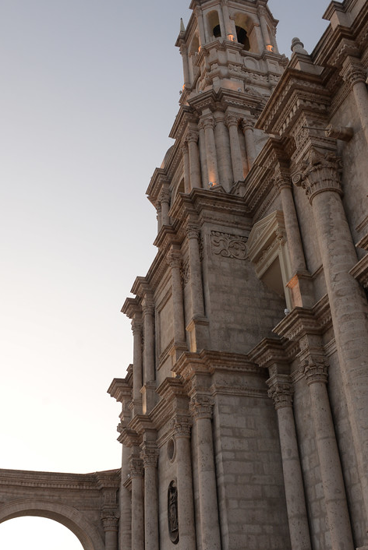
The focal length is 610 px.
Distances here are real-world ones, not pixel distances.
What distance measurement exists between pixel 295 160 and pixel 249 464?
8293 millimetres

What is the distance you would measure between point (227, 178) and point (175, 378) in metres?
8.97

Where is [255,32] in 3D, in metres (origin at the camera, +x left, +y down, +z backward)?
(-3.65, -12.44, -32.10)

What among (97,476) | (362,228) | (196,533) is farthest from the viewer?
(97,476)

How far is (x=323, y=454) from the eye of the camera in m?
13.9

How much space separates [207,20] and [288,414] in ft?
78.0

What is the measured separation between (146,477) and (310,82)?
1355cm

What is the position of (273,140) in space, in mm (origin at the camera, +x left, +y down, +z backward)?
(-2558, -3852, -17853)

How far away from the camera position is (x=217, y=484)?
1649 centimetres

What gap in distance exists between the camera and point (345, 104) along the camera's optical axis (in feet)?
52.6

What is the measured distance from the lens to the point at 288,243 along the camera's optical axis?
1743cm

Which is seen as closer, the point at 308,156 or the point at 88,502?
the point at 308,156

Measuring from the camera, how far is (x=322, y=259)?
47.6 feet

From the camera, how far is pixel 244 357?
17.7 metres

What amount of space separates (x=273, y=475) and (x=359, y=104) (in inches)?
388

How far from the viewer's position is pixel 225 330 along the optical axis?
61.2 feet

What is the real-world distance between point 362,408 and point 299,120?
7928 mm

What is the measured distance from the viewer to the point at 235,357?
696 inches

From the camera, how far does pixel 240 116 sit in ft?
84.8

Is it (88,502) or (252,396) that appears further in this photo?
(88,502)

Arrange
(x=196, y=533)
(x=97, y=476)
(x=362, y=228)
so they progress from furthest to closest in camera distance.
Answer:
(x=97, y=476) → (x=196, y=533) → (x=362, y=228)

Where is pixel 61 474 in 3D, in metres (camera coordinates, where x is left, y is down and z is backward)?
(6.71, 10.89, -32.99)

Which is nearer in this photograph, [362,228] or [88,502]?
[362,228]
